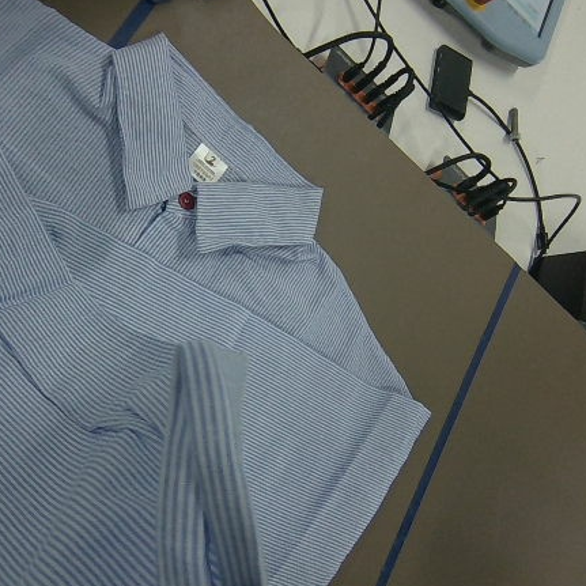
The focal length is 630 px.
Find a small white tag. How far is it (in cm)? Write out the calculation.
Position in the image: (207, 166)
Endpoints: (193, 155), (218, 179)
Size in the image = √((218 - 193)² + (179 - 155)²) = 35 px
Physical size ≈ 2.4 cm
Depth = focal length · physical size / size in the image = 630 · 2.4 / 35 = 43.2 cm
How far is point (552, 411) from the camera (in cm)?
60.6
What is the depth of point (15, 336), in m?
0.369
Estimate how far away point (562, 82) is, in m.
0.799
